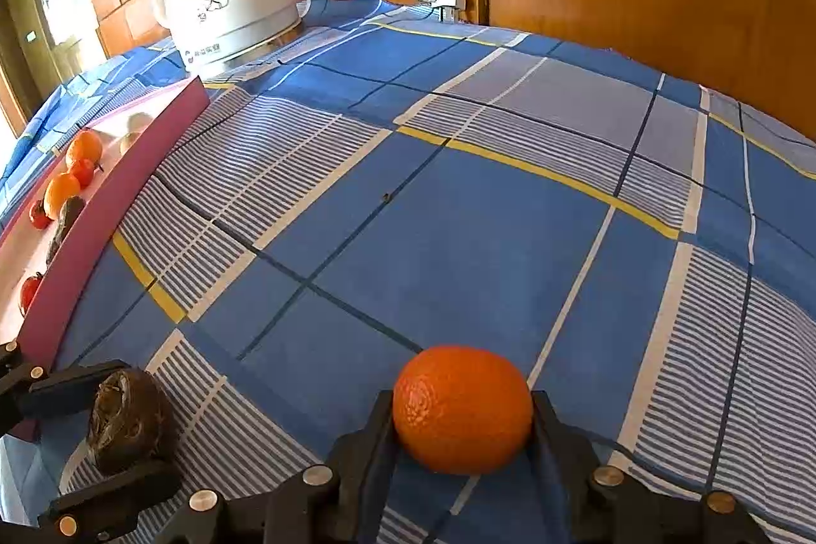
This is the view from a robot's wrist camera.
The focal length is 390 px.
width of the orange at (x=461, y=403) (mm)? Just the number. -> 36
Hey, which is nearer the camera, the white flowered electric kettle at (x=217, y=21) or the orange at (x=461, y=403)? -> orange
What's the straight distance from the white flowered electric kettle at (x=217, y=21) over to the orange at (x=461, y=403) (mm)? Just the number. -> 421
